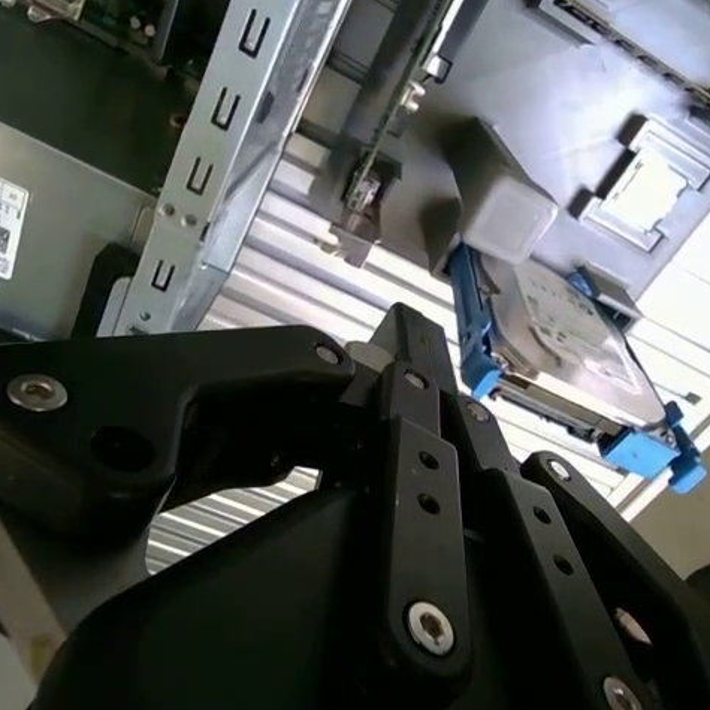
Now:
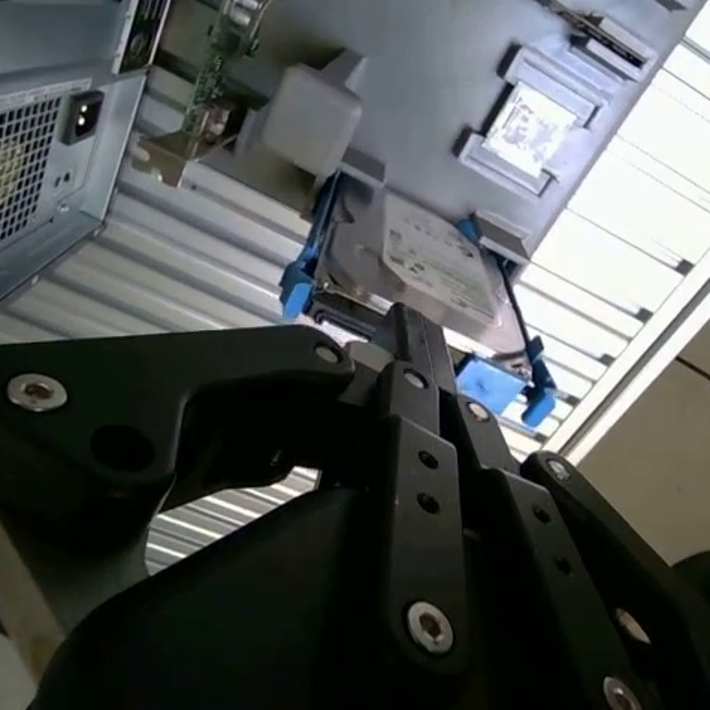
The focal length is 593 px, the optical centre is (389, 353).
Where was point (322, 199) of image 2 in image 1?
[454, 261]
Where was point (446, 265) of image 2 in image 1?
[579, 329]
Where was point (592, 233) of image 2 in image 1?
[692, 284]
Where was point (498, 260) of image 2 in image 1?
[609, 313]
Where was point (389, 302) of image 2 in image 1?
[557, 376]
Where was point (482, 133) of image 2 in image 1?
[600, 196]
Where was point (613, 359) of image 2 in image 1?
[700, 398]
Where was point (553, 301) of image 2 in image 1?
[649, 345]
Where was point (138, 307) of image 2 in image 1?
hidden
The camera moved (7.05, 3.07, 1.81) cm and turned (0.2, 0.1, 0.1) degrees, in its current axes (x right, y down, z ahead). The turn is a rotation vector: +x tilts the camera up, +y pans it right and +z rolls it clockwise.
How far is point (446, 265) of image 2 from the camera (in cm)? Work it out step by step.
Match in image 1: (579, 329)
Lens distortion: small
Without the rotation = (579, 329) rotated by (-0.2, -0.1, -0.1) degrees = (578, 331)
Parallax in x = 578 - 446 = 132 px
Pixels from centre = 578 - 389 = 189 px
Depth = (focal length · move right - pixels from centre · move ahead) / parallax = (593 · 7.05 - 189 · 1.81) / 132 = (4180.65 - 342.09) / 132 = 3838.56 / 132 = 29.1 cm
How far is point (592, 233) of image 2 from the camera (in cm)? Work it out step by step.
Match in image 1: (692, 284)
Lens distortion: small
Without the rotation = (692, 284) rotated by (-0.2, -0.1, -0.1) degrees = (690, 286)
Parallax in x = 690 - 592 = 98 px
Pixels from centre = 690 - 389 = 301 px
Depth = (focal length · move right - pixels from centre · move ahead) / parallax = (593 · 7.05 - 301 · 1.81) / 98 = (4180.65 - 544.81) / 98 = 3635.84 / 98 = 37.1 cm
